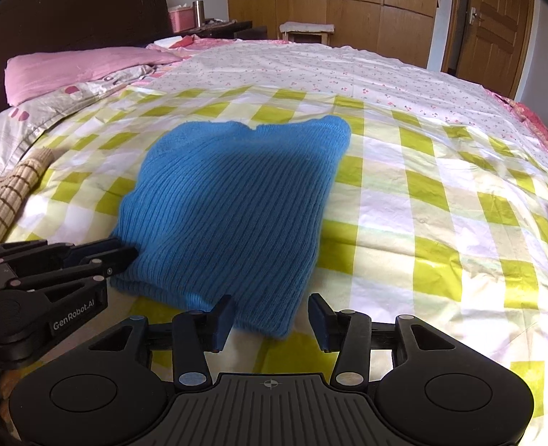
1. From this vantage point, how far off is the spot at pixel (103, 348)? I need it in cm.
6.2 cm
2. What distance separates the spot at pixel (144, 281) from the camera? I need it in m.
0.186 m
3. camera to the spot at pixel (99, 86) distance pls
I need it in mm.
592 mm
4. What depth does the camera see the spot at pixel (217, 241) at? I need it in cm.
18.8 cm
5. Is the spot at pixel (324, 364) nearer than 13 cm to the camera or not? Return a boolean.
false
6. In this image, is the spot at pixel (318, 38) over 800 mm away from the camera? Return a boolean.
true
